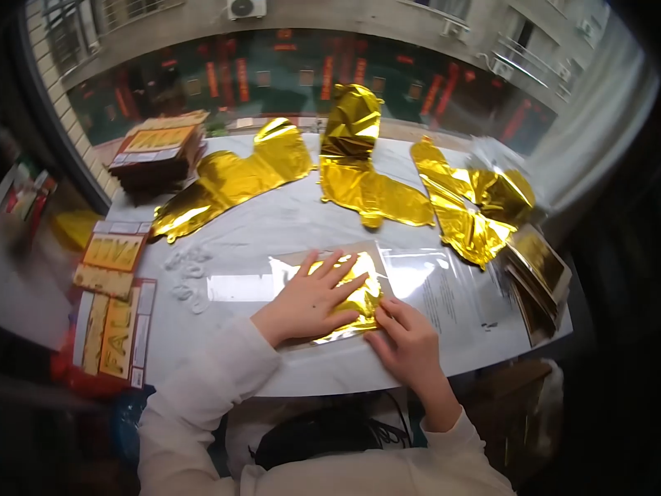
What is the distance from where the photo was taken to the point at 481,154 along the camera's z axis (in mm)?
570

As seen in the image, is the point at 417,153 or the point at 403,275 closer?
the point at 403,275

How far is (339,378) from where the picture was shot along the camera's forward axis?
0.343 metres

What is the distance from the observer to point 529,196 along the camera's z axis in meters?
0.503

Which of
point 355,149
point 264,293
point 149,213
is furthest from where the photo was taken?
point 355,149

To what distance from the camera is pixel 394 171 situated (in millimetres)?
579

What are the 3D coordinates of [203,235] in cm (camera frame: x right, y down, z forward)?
(-23.7, -2.6, 43.5)

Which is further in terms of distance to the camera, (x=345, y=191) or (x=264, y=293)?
(x=345, y=191)

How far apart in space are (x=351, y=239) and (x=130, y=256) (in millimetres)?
434

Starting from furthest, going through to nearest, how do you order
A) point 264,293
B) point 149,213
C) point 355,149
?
point 355,149 → point 149,213 → point 264,293

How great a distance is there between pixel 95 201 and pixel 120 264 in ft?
1.904

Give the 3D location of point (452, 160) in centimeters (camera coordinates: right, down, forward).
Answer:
(38.8, -27.8, 70.6)

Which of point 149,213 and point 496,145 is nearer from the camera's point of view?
point 149,213

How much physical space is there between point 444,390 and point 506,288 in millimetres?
298

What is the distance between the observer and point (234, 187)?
0.503m

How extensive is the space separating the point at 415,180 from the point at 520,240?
0.991 feet

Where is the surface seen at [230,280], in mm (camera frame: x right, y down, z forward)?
(-166, 54, 400)

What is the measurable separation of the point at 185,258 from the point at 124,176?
280mm

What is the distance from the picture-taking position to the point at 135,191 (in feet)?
1.484

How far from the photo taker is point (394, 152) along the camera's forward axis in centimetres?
62.8

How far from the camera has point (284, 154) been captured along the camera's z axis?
0.563 metres

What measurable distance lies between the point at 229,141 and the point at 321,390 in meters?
0.600

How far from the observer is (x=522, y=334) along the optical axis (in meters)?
0.408
